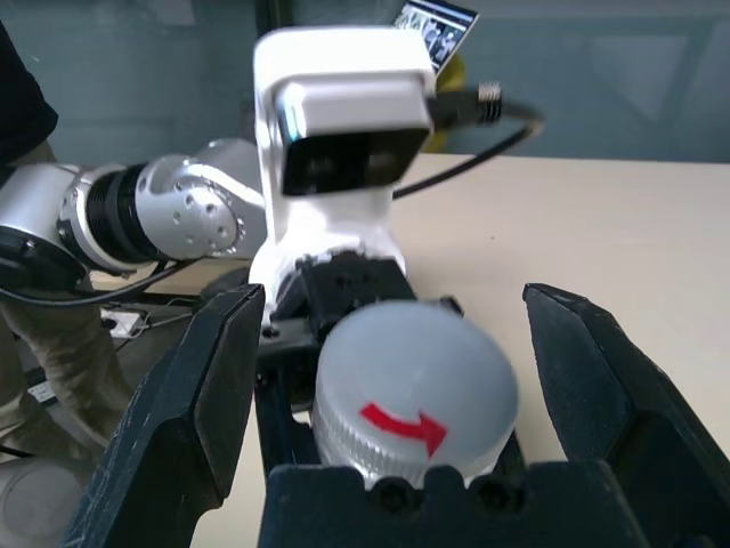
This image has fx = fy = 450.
Between point (142,85) and point (527,365), the more distant from the lens is point (142,85).
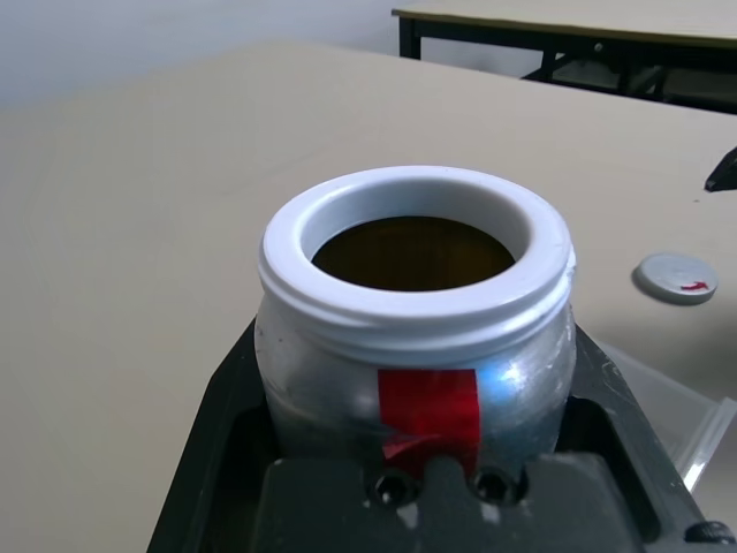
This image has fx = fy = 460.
Between point (212,310) and point (517,358), the more distant from the lens is point (212,310).
